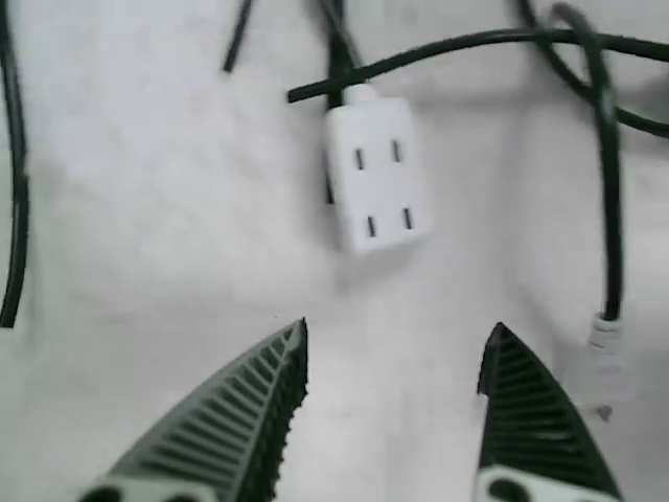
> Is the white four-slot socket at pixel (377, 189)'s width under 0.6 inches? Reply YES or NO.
NO
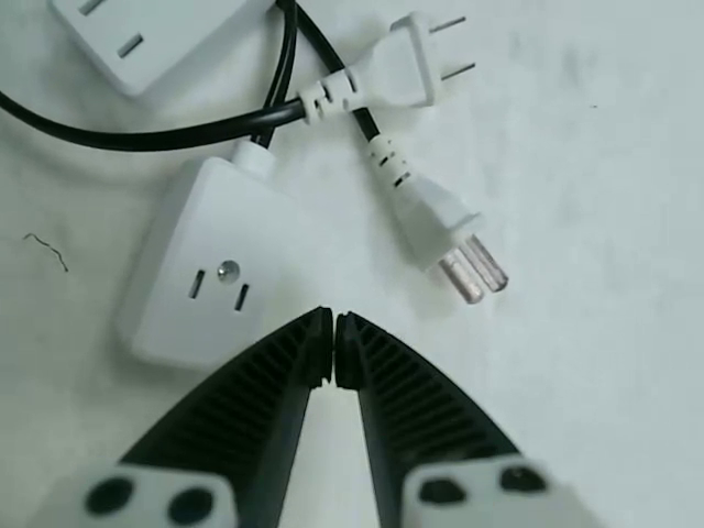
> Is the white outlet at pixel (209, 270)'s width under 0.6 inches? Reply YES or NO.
NO
